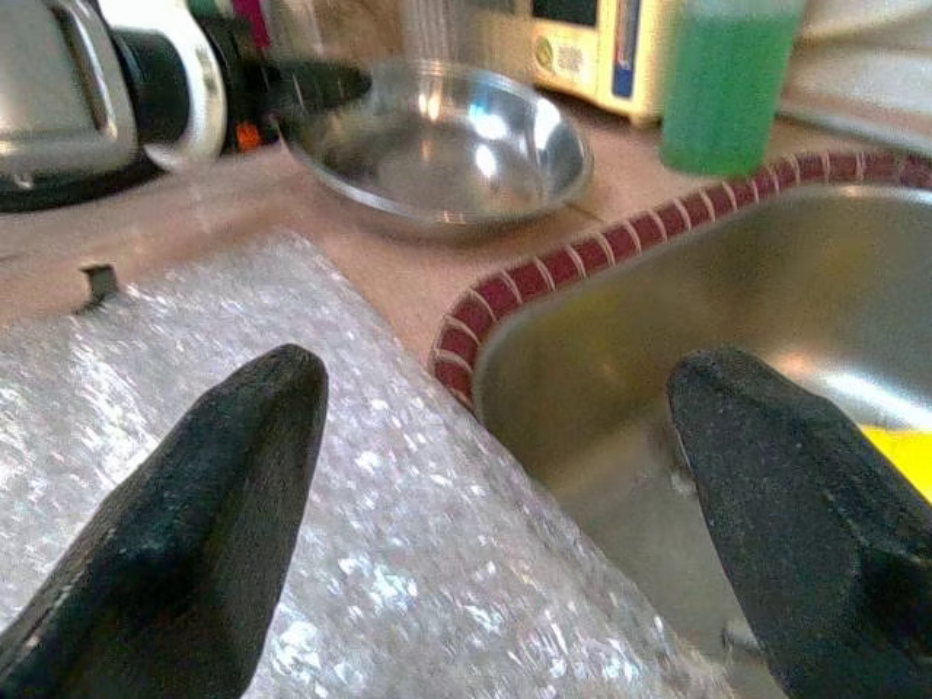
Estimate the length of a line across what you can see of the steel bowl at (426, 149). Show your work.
True span ~ 15.5 cm
Opposite edges: (291, 149), (589, 149)
Span in pixels = 589 - 291 = 298 px
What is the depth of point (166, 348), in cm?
21.7
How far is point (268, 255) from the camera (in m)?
0.271
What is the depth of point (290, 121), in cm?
29.2
